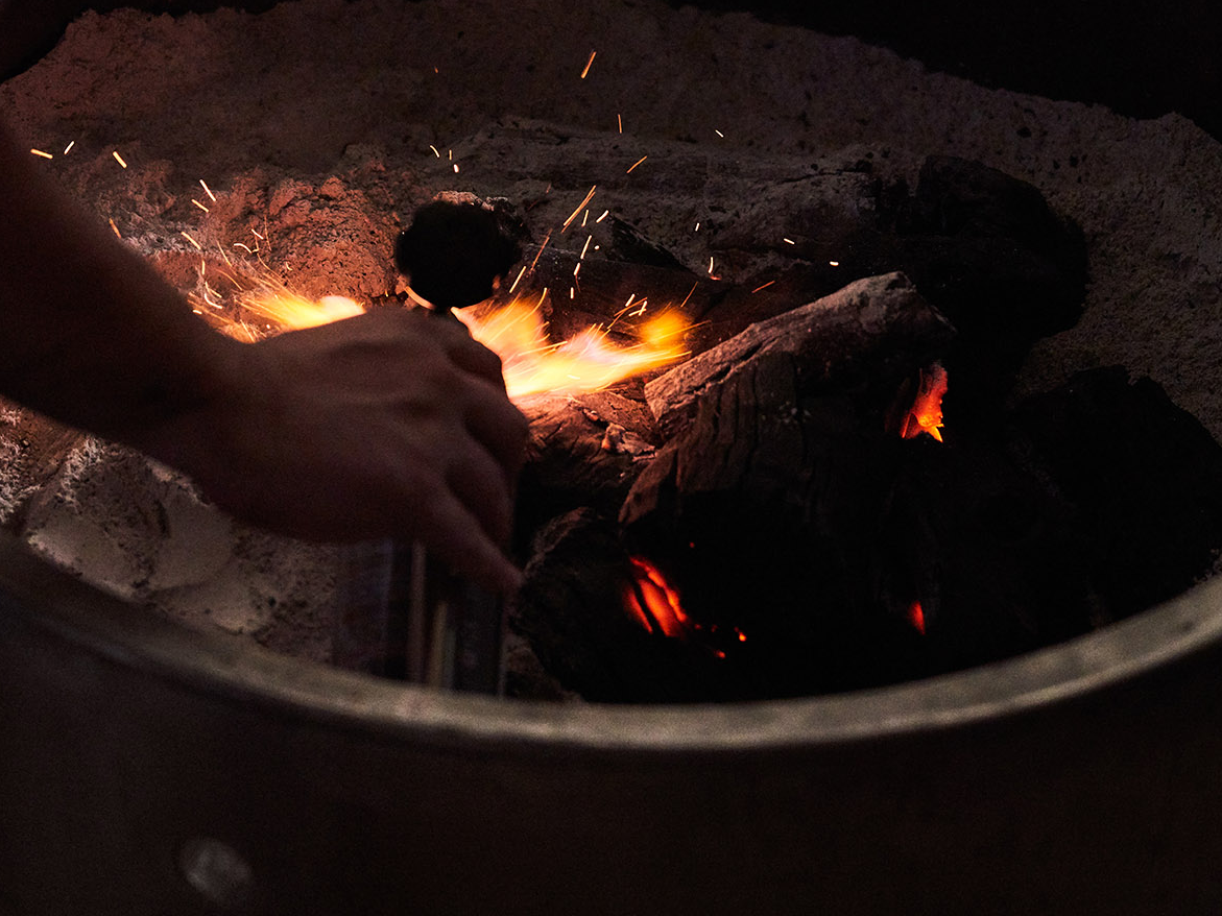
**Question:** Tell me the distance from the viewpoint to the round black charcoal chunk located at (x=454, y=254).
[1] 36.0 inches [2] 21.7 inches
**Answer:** 1

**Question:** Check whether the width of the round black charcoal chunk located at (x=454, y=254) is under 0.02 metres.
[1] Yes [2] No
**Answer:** 2

